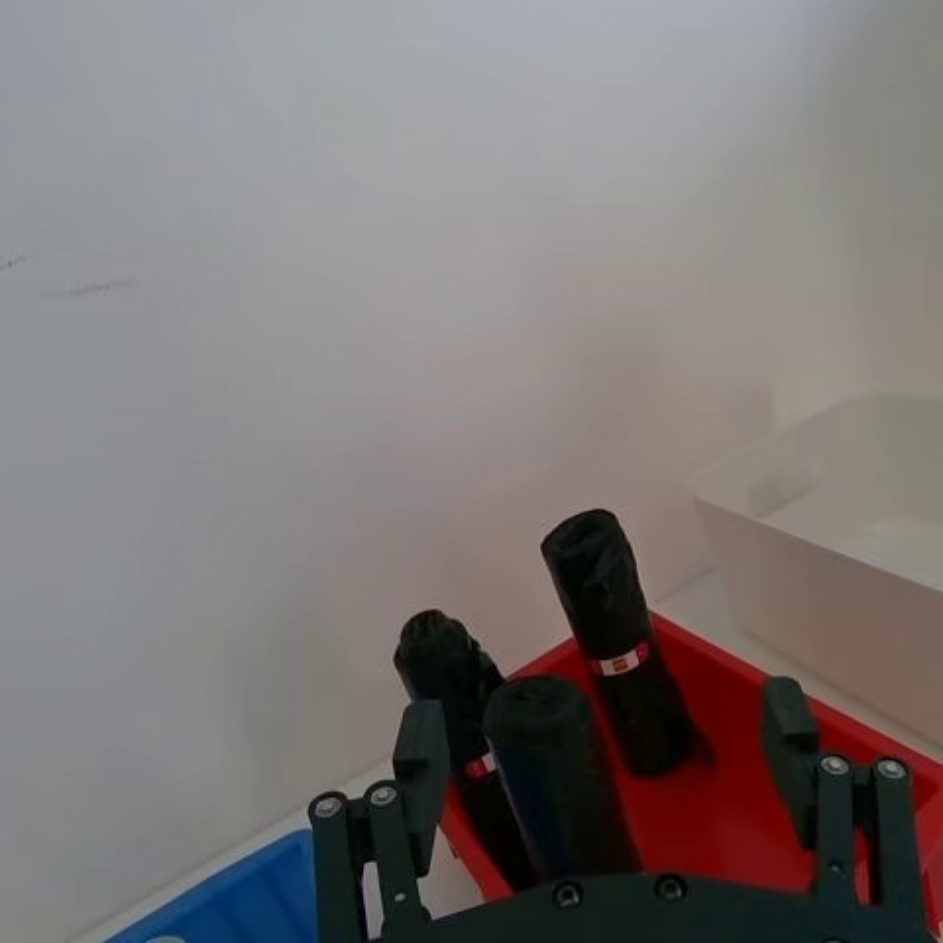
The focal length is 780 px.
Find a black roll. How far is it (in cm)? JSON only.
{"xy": [588, 551], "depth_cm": 39.4}
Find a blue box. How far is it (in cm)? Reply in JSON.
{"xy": [260, 902], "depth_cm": 38.5}
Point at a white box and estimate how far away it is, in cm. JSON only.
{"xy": [857, 525], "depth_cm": 61.4}
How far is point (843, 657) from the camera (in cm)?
44.9
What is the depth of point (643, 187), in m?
0.560
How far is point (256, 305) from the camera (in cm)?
45.4
